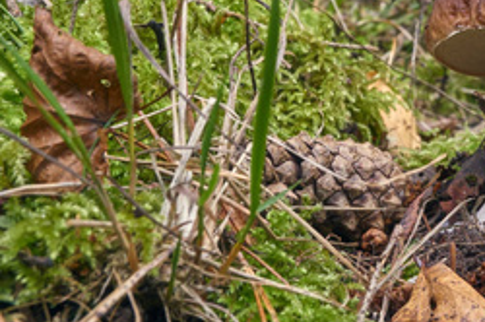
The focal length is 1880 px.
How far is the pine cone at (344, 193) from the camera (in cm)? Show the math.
Endpoints: (263, 179), (407, 179)
True size ≈ 4.7 cm
Size in the image = 407 − 263 = 144 px
Depth = focal length × true size / size in the image = 1880 × 4.7 / 144 = 61.4 cm
